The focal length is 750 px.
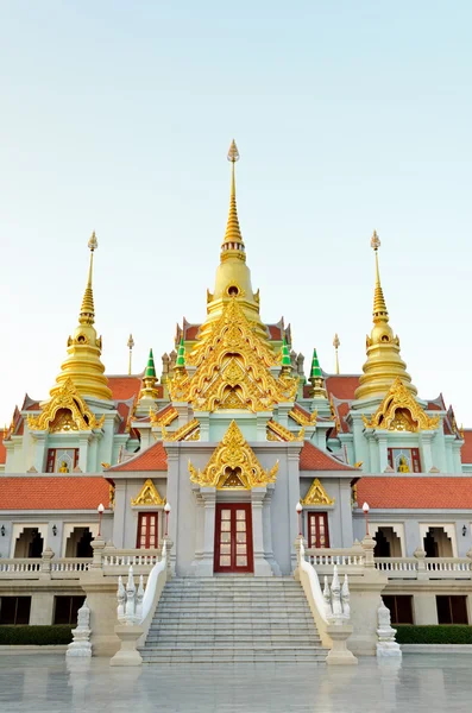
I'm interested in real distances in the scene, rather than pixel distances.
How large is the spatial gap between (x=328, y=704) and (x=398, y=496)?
17042mm

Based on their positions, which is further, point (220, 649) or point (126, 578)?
point (126, 578)

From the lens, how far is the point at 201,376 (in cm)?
2261

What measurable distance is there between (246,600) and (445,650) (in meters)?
5.21

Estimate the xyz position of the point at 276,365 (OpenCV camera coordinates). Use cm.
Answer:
(134, 29, 2469)

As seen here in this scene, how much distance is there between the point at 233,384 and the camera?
22.2 meters

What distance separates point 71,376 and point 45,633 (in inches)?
755

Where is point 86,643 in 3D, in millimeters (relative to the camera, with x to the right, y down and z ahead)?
(-3293, 6311, 16422)

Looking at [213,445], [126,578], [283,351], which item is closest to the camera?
[126,578]

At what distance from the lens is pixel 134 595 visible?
1492 cm

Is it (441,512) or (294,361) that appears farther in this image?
(294,361)

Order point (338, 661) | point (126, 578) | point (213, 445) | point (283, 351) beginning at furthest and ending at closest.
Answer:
1. point (283, 351)
2. point (213, 445)
3. point (126, 578)
4. point (338, 661)

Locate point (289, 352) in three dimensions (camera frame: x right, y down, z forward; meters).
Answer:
(2.68, -0.21, 37.47)

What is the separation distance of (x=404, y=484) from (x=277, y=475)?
6.50m

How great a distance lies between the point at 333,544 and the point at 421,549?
269 centimetres

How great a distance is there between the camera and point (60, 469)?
33438 mm

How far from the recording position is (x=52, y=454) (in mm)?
34000

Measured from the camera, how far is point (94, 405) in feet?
117

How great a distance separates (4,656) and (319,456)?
10.8m

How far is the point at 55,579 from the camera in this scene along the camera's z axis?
792 inches

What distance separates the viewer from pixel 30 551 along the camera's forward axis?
82.9 feet

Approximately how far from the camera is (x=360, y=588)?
669 inches

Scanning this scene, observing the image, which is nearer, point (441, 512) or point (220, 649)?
point (220, 649)
